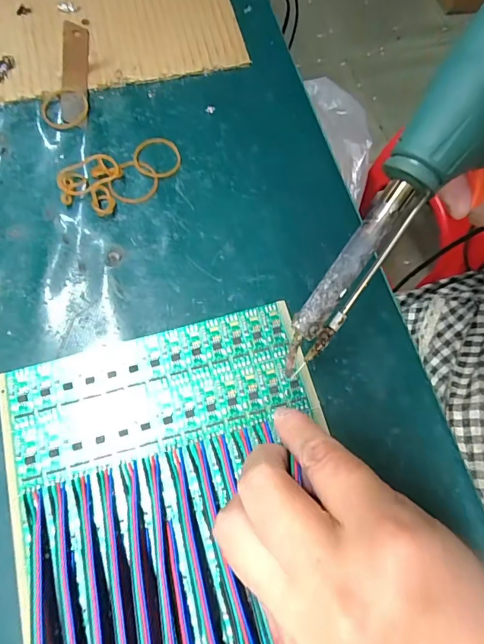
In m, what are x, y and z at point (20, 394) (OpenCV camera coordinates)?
(-0.120, 0.039, 0.232)

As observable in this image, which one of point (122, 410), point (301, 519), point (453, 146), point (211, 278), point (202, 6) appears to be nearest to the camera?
point (301, 519)

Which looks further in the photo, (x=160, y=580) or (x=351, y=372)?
(x=351, y=372)

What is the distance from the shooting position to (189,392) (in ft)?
0.772

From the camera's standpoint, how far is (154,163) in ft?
0.927

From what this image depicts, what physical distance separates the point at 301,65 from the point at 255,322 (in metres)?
1.317

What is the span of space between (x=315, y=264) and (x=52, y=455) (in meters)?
0.183

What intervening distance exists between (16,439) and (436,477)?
0.222 meters

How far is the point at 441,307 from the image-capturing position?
33.3cm

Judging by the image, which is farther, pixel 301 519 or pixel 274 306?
pixel 274 306

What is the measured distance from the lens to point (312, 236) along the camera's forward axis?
270 mm

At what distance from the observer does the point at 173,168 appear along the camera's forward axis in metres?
0.282

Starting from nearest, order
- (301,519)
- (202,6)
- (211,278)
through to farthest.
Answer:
(301,519), (211,278), (202,6)

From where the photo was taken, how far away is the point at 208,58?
306 mm

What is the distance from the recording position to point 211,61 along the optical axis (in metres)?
0.307

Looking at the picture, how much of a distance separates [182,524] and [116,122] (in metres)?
0.260

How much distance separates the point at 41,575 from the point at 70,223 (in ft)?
0.631

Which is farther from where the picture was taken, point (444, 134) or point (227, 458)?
point (227, 458)

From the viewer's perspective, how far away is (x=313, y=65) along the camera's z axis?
1.310 meters

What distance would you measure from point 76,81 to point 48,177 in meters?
0.078

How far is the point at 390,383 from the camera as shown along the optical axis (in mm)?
243

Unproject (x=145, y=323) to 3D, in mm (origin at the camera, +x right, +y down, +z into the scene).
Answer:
(-56, 1, 248)

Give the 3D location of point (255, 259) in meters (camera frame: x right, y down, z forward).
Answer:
(0.009, -0.039, 0.265)
